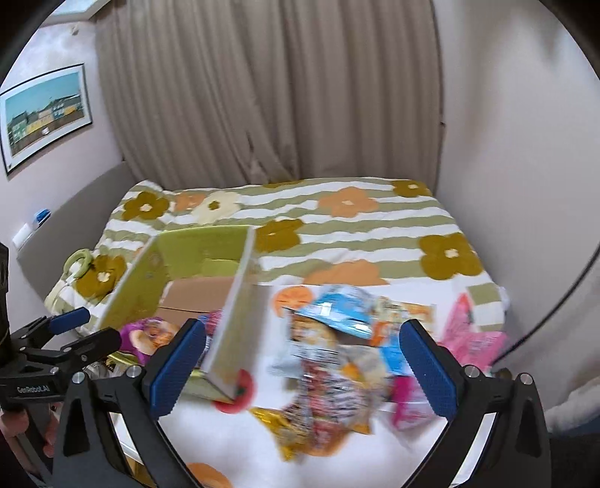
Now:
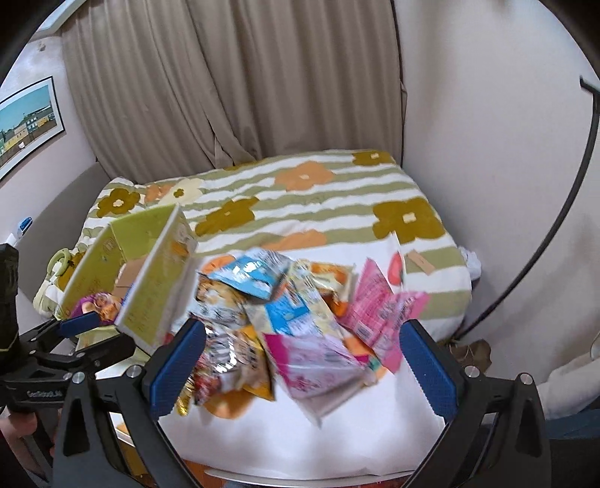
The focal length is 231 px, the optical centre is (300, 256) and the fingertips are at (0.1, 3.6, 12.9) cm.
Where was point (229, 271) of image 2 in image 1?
[321, 309]
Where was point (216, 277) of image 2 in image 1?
[308, 315]
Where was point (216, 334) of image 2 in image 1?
[333, 379]
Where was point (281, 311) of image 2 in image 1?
[395, 353]
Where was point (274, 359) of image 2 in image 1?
[398, 399]
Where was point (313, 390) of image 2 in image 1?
[418, 421]
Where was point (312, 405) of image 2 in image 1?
[412, 434]
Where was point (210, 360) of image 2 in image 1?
[329, 405]
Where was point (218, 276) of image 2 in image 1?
[310, 314]
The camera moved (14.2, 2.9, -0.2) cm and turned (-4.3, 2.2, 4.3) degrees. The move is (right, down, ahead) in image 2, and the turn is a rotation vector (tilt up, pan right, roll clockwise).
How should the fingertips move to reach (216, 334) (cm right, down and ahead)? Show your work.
In image 1: (333, 379)
Lens distortion: too large to triangulate
Depth ≈ 25.4 cm
Right of the camera ≈ -10.2 cm
Down from the camera ≈ 9.4 cm
From the fingertips = (right, down, depth) - fingertips = (-10.2, 9.4, 25.4) - (0.1, 3.6, 12.9) = (-10.3, 5.8, 12.5) cm
Between the fingers? no
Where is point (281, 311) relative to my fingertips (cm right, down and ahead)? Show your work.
In image 1: (395, 353)
Lens distortion: too large to triangulate
Depth ≈ 27.0 cm
Right of the camera ≈ -2.4 cm
Down from the camera ≈ 6.5 cm
From the fingertips = (right, down, depth) - fingertips = (-2.4, 6.5, 27.0) - (0.1, 3.6, 12.9) = (-2.5, 2.9, 14.1) cm
Between the fingers? no
